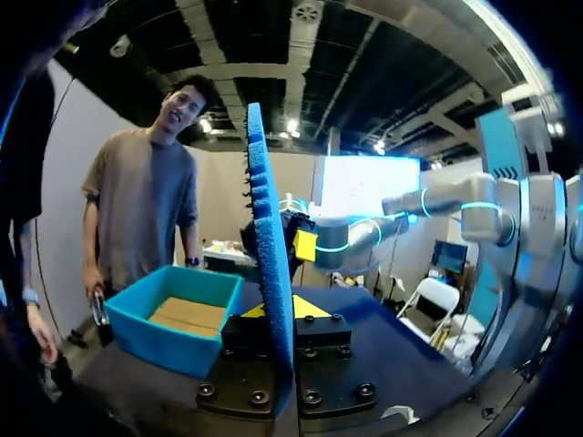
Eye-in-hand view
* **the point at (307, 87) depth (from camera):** 365.2 cm
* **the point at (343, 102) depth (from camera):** 392.9 cm
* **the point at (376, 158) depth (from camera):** 176.4 cm
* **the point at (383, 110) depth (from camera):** 386.8 cm
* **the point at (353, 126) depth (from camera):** 480.2 cm
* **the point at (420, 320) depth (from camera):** 182.9 cm
